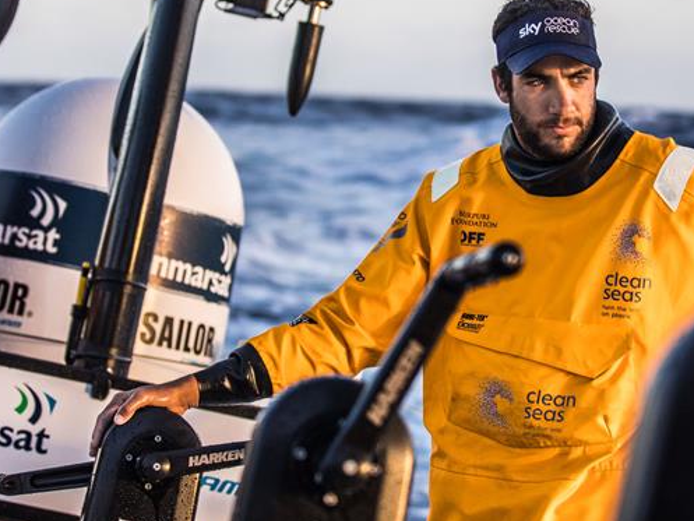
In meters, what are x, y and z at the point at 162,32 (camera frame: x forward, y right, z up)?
(5.90, -0.65, 0.81)

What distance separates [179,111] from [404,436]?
3764 millimetres

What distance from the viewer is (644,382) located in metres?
3.54

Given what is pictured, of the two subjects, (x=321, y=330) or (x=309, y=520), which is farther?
(x=321, y=330)

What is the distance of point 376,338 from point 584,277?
19.7 inches

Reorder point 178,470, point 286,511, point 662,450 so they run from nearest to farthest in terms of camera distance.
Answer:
point 662,450 → point 286,511 → point 178,470

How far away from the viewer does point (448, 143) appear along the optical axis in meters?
16.6

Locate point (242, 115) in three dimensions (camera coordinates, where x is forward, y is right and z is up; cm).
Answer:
(1715, -108, 150)

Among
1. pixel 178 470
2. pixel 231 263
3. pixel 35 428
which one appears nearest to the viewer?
pixel 178 470

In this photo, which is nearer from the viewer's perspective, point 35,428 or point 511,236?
point 511,236

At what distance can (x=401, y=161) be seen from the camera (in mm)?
16637

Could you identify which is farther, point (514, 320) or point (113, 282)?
point (113, 282)

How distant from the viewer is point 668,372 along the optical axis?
5.15 feet

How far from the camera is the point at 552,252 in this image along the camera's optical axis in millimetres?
3669

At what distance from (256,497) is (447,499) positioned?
1.50 metres

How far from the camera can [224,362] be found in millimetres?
3526

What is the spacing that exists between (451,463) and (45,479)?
0.92 m

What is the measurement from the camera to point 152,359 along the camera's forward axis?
655 cm

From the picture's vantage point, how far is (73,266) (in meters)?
6.54

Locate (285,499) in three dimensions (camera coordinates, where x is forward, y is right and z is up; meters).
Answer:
(2.22, -0.08, -0.32)

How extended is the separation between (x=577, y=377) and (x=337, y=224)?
40.5ft

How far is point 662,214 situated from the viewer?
11.8 feet

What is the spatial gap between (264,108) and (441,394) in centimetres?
1359
